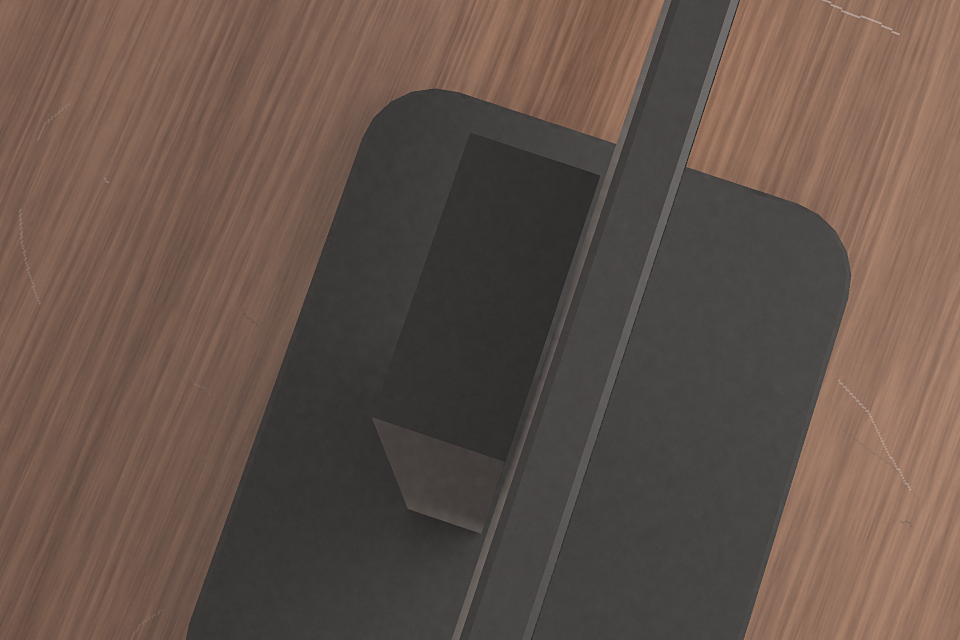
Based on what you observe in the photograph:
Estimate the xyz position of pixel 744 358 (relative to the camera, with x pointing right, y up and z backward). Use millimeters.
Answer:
(87, -13, -603)

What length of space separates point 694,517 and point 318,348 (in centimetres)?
13.4

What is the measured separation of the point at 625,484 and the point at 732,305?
0.07 metres

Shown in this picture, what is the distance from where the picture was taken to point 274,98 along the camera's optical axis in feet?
2.05

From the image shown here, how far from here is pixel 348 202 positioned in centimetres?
60.9

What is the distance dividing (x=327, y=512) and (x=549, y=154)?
13.9 centimetres

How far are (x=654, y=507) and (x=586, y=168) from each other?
0.11 metres

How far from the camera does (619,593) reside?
59.0cm

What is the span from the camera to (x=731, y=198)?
24.07 inches

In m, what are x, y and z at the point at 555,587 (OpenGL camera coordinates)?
(0.024, -0.086, -0.590)

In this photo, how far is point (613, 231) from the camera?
22.4 cm

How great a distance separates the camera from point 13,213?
24.29 inches

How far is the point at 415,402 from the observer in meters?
0.33

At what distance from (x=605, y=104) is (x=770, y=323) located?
94 mm

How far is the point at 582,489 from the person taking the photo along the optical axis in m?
0.59

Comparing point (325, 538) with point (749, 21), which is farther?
point (749, 21)

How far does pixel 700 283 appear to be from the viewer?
23.88 inches

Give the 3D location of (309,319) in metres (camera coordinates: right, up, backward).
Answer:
(-0.056, 0.000, -0.603)

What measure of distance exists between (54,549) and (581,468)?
41.2cm
